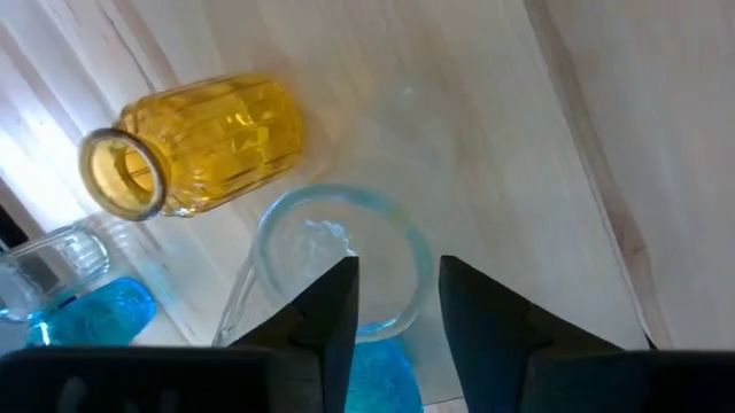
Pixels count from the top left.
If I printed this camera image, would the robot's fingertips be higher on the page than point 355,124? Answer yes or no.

No.

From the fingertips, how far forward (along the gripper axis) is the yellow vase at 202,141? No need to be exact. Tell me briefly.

2 inches or so.

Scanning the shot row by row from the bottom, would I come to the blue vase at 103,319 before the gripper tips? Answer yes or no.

Yes.

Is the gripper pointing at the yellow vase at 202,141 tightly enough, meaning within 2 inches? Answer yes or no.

no

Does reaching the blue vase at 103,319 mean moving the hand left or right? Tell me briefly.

Left.

